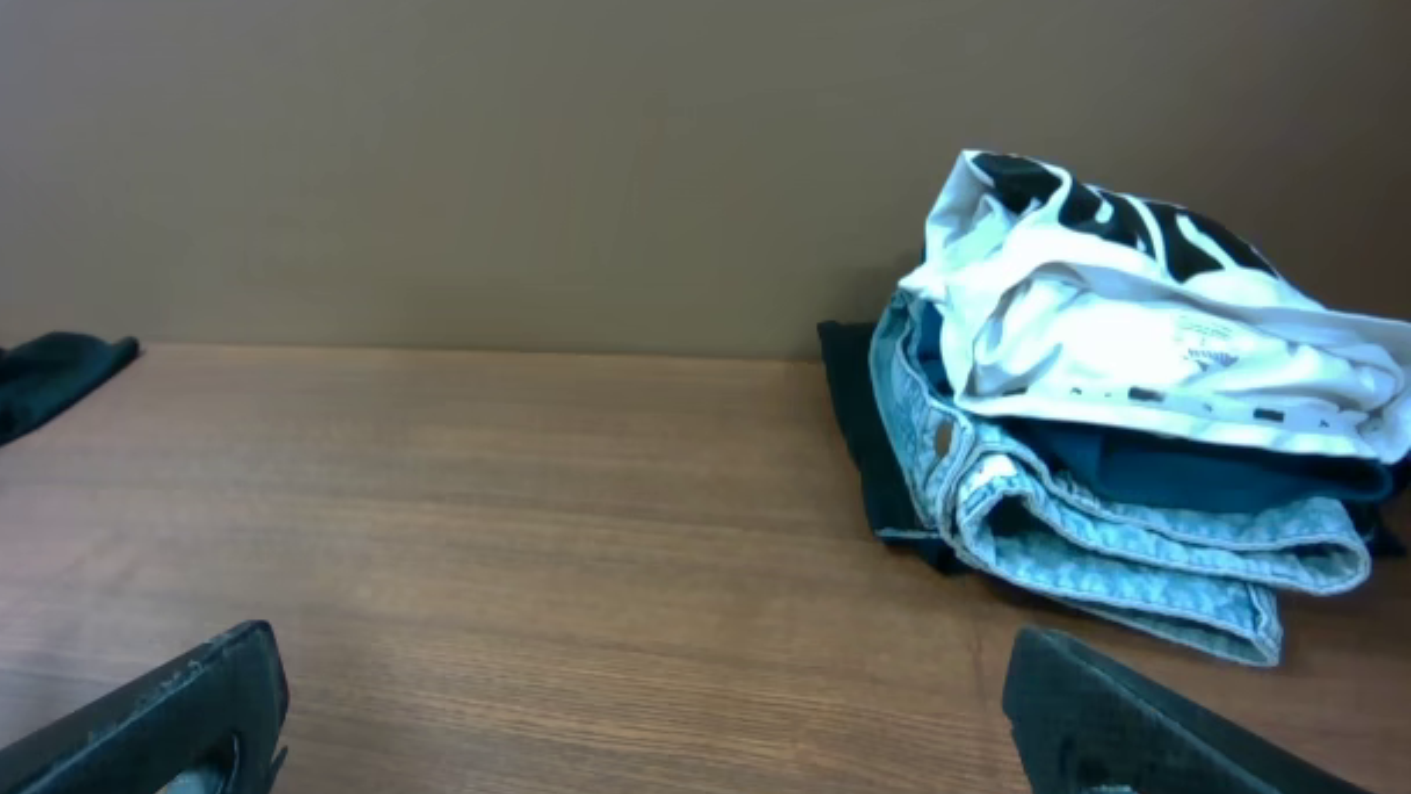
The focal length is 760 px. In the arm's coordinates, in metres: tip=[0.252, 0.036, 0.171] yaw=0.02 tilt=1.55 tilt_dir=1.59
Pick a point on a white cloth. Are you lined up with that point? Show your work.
White cloth: at (1124, 321)
Going straight down, the gripper lands: below the picture
Error right in the picture ≈ 0.212 m
Error up in the picture ≈ 0.256 m
Picture right, in the arm's axes = (cos(yaw), sin(yaw)) = (cos(0.02), sin(0.02)) = (1.000, 0.020)
Picture up, in the arm's axes = (-sin(yaw), cos(yaw)) = (-0.020, 1.000)
Move = error right × picture right + error up × picture up = 0.212 × (1.000, 0.020) + 0.256 × (-0.020, 1.000) = (0.207, 0.260) m
New position = tip + move = (0.252, 0.036) + (0.207, 0.260) = (0.459, 0.296) m
Length of the move = √(0.207² + 0.260²) = 0.332 m
Lined up (within 0.02 m)? 0.332 ≥ 0.02, so no
